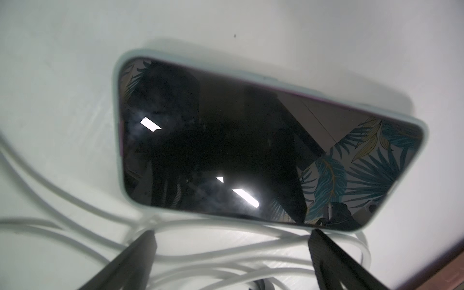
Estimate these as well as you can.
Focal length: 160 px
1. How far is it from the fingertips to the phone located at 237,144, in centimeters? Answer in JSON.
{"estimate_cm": 5}
